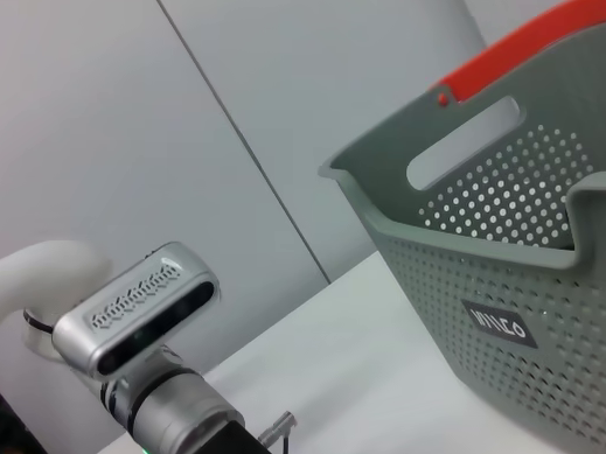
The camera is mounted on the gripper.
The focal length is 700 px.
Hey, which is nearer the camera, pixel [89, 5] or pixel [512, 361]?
Pixel [512, 361]
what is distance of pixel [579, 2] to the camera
About 53.5 cm
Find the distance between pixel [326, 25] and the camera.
About 88.3 cm
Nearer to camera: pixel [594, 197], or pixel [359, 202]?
Pixel [594, 197]
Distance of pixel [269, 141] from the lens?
About 88.4 cm
